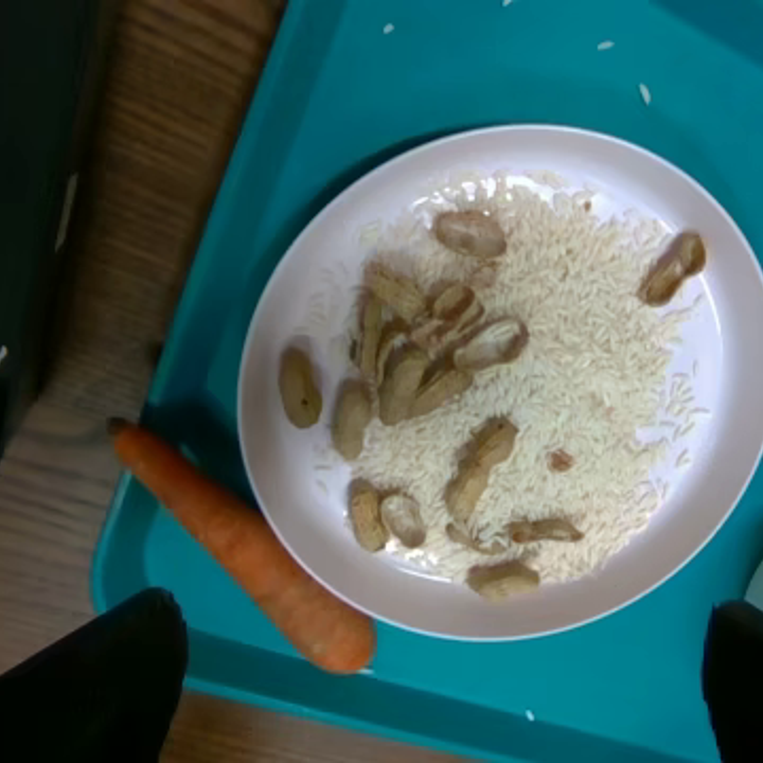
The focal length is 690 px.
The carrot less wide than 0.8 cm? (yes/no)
No.
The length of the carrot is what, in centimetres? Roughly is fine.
12 cm.
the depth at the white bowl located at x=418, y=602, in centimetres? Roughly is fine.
26 cm.
